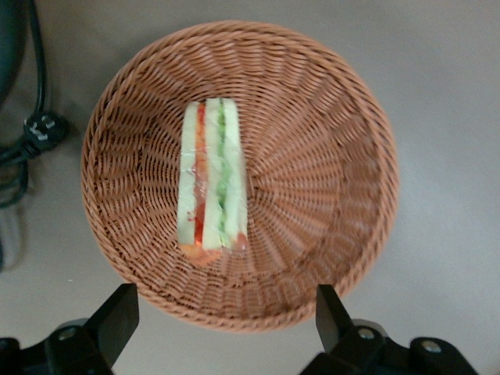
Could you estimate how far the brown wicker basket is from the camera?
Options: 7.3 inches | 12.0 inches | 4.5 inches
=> 12.0 inches
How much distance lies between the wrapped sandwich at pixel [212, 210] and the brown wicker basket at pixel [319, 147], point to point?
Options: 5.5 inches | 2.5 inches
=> 5.5 inches
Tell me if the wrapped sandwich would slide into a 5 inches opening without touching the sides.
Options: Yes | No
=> Yes
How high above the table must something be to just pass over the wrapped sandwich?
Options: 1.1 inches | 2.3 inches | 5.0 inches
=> 5.0 inches
